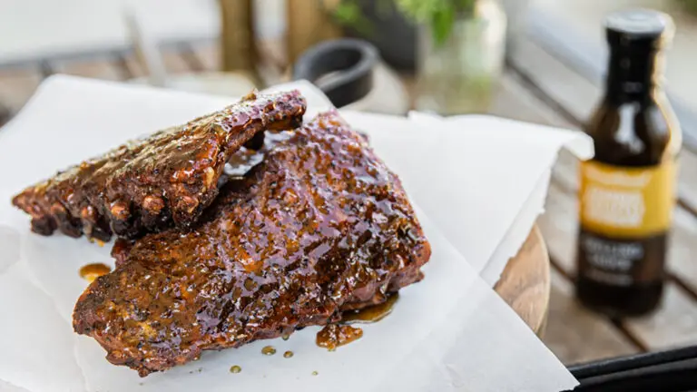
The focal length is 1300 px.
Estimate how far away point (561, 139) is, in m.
0.748
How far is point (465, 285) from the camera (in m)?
0.665
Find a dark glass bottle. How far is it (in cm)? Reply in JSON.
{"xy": [628, 173], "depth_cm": 85.7}
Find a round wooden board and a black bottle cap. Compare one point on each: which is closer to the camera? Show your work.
Round wooden board: at (528, 281), depth ≈ 68.8 cm
Black bottle cap: at (638, 28), depth ≈ 82.7 cm
Depths: 68.8 < 82.7
Closer: round wooden board
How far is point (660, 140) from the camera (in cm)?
85.2
